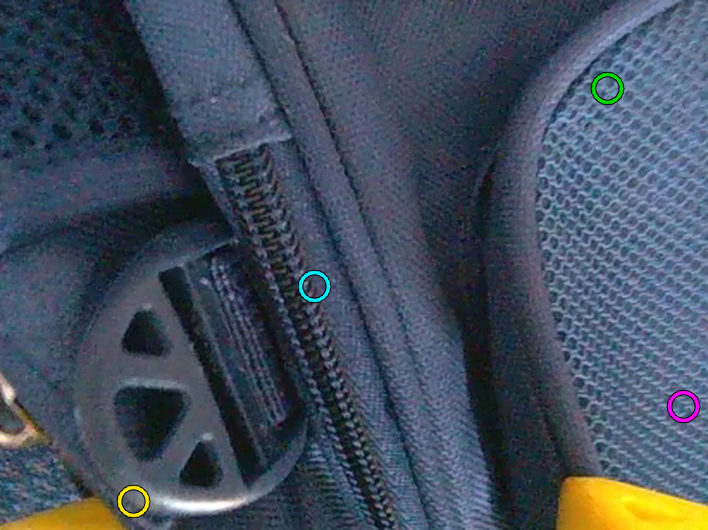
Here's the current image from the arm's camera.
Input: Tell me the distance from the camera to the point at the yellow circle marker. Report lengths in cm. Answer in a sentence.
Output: Along the camera's viewing axis, the point at the yellow circle marker is 6.9cm out.
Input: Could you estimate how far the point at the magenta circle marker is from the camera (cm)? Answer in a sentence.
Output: The picture puts the point at the magenta circle marker at a depth of 10.6cm.
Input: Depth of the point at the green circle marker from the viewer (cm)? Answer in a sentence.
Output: The distance from the camera to the point at the green circle marker is 9.7cm.
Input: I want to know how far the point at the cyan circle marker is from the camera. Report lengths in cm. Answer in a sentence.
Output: Measured from the camera, the point at the cyan circle marker is 8.2cm away.
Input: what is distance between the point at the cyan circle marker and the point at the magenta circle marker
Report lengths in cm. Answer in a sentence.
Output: As the crow flies, the point at the cyan circle marker to the point at the magenta circle marker is 6.5cm.
